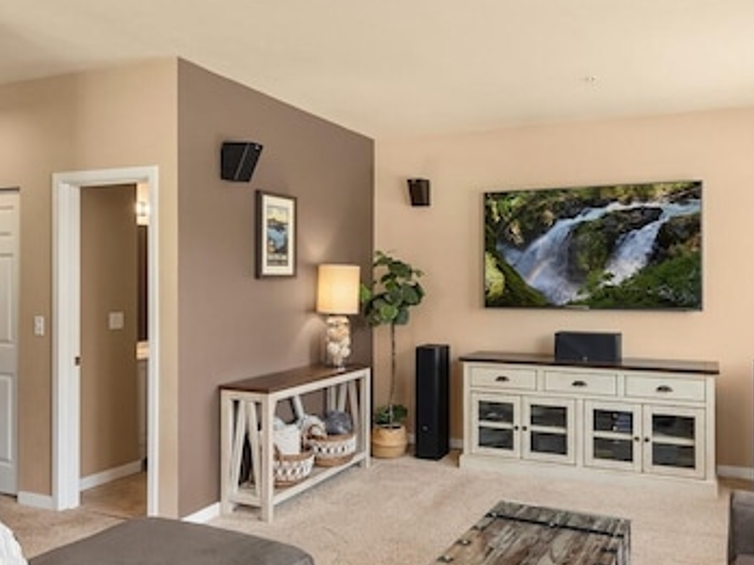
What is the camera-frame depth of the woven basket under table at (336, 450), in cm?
454.1
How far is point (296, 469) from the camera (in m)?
4.098
